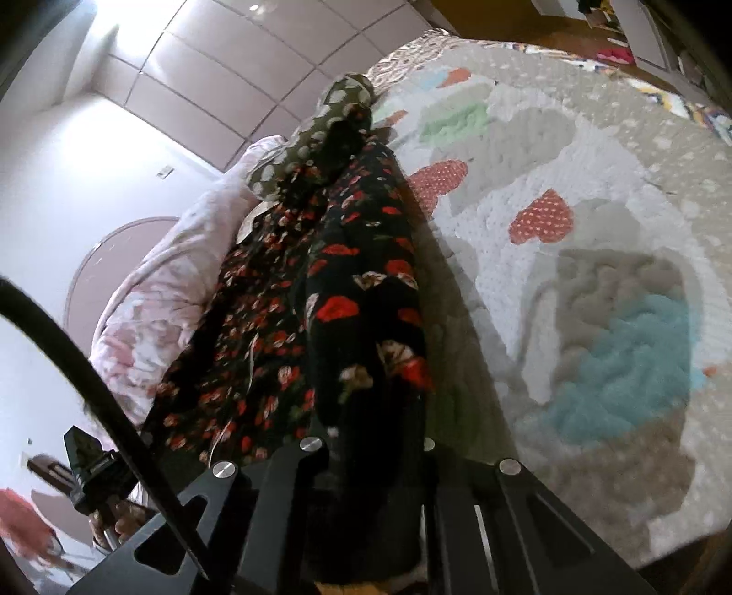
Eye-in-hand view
The pink blanket @ (151,293) lies at roughly 61.2 cm from the camera.
Pixel (323,110) is at a depth of 52.9 cm.
Pixel (482,177) is at a depth of 19.1 cm.
Measured from the camera, pixel (531,301) is 13.0 cm away.
In camera coordinates, pixel (438,455) has a depth of 8.0 cm.
